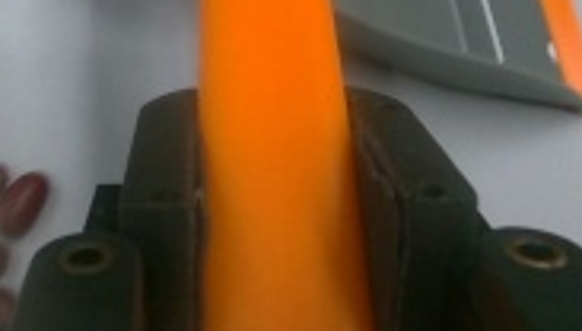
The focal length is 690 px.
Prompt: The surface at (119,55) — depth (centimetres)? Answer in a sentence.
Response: The camera is separated from the surface at (119,55) by 17.3 centimeters.

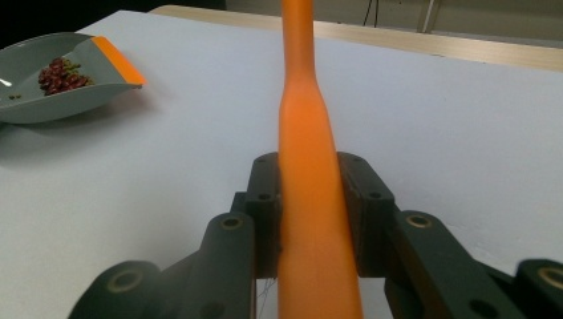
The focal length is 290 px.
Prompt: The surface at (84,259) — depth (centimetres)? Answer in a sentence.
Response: The camera is separated from the surface at (84,259) by 18.5 centimeters.

